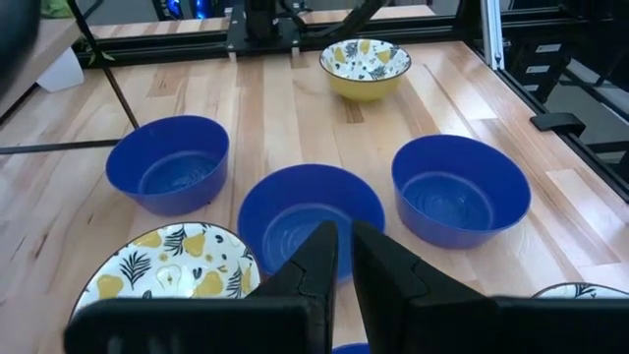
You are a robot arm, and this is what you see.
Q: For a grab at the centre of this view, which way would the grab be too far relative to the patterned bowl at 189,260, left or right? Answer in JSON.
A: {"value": "right"}
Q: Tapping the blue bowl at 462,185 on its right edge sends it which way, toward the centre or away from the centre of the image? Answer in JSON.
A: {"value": "toward the centre"}
